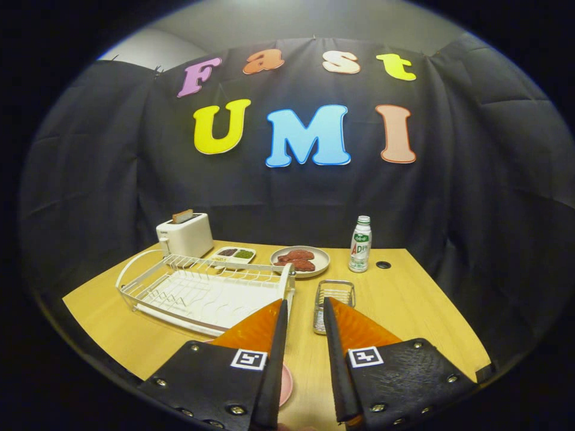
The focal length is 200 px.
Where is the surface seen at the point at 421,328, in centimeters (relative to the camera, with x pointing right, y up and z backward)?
(26.8, -26.7, -26.4)

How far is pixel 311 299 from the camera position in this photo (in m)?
0.444

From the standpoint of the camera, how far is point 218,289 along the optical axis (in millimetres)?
480

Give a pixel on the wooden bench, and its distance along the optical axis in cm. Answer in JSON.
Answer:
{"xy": [395, 299], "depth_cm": 39.4}

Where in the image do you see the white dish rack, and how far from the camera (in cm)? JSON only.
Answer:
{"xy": [203, 290], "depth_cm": 47.2}

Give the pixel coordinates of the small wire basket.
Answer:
(344, 293)

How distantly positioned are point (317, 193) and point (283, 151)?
0.249 meters

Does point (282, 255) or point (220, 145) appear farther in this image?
point (220, 145)

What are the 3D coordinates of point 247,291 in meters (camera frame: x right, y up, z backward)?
(-0.111, -0.227, -0.476)

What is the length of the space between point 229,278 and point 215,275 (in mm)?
51

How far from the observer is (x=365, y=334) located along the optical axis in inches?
3.18

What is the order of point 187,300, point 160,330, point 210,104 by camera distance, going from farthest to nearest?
point 210,104, point 187,300, point 160,330

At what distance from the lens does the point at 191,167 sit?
0.855 m

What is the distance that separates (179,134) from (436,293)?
1.290 meters

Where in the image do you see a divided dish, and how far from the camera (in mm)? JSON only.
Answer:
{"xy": [233, 254], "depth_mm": 708}

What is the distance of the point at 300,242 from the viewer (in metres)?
0.829

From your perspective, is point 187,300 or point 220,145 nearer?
point 187,300

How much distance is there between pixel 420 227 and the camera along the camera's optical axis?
72.3cm

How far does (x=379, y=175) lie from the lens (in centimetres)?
70.2

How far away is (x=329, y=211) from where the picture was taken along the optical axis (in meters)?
0.774

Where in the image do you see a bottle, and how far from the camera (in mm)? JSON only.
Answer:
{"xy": [359, 245], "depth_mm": 544}

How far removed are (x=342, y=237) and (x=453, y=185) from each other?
58.8 cm

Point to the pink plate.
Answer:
[287,385]
